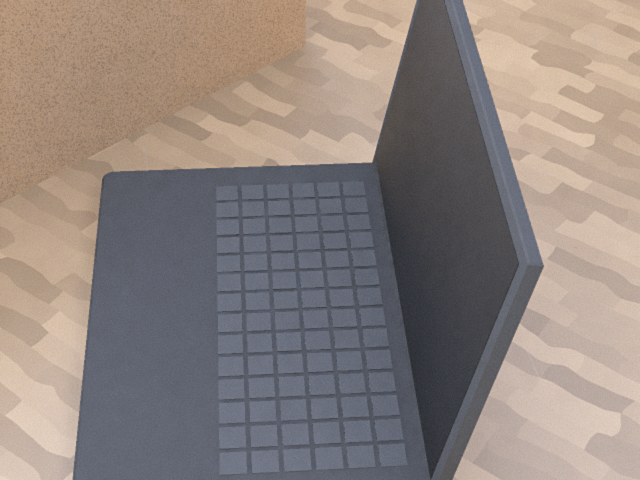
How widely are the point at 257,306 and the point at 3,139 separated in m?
0.231

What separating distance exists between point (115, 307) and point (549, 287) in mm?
301

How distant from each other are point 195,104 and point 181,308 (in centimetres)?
24.8

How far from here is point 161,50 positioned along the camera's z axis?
926 mm

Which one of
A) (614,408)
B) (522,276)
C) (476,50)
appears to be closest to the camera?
(522,276)

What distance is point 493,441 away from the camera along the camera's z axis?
729 mm

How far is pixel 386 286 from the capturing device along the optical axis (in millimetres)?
811

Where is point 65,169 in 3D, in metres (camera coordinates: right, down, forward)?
(-0.198, -0.055, 0.918)

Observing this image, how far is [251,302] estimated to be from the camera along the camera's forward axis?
2.613 ft

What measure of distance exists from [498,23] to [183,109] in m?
0.309

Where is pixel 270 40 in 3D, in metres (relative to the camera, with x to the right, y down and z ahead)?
(-0.042, -0.171, 1.012)

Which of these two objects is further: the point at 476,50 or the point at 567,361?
the point at 567,361

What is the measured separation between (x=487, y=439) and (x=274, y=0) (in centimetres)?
43.9

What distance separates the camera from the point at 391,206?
0.836 m

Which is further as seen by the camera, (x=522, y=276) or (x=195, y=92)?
(x=195, y=92)

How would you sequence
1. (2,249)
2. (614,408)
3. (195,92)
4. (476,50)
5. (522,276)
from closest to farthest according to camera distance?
(522,276), (476,50), (614,408), (2,249), (195,92)

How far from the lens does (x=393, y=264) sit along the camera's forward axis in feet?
2.681

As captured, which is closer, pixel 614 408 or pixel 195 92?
pixel 614 408

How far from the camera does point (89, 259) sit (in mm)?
844

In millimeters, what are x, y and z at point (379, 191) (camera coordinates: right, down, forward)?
(44, -36, 879)

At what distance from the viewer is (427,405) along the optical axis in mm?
702

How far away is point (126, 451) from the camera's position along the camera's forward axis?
70.5 centimetres

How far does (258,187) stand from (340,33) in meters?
0.241
